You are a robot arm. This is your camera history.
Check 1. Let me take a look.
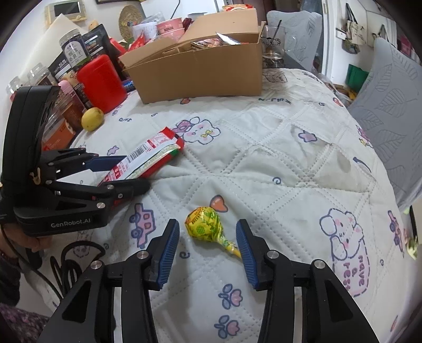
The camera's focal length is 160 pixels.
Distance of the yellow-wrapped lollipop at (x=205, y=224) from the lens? approx. 0.112 meters
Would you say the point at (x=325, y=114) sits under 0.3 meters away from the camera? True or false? true
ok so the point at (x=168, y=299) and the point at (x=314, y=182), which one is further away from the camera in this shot the point at (x=314, y=182)
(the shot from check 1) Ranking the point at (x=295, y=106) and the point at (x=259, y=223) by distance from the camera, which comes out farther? the point at (x=295, y=106)
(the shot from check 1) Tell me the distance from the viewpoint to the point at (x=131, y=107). approx. 0.305 meters
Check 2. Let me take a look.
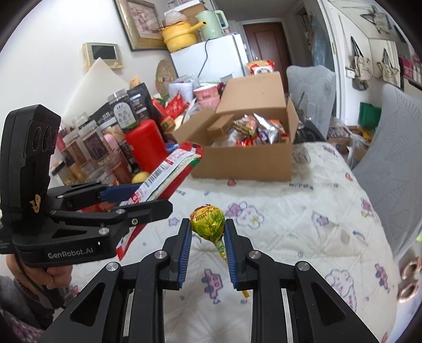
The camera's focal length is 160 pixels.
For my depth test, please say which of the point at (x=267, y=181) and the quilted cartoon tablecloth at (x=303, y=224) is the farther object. the point at (x=267, y=181)
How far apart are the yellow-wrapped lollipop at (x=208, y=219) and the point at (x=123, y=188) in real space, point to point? approx. 0.106 meters
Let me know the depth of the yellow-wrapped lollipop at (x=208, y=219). approx. 0.110 meters
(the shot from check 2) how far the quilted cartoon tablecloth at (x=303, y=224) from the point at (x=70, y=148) approx. 0.568 meters
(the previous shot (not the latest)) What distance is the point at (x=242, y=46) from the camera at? approx. 0.159 meters
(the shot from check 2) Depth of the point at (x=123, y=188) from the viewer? approx. 0.160 meters
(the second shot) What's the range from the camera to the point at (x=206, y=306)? approx. 0.169 meters
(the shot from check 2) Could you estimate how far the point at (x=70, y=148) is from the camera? approx. 0.326 meters
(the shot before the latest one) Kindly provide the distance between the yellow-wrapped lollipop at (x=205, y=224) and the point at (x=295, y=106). approx. 0.197 meters
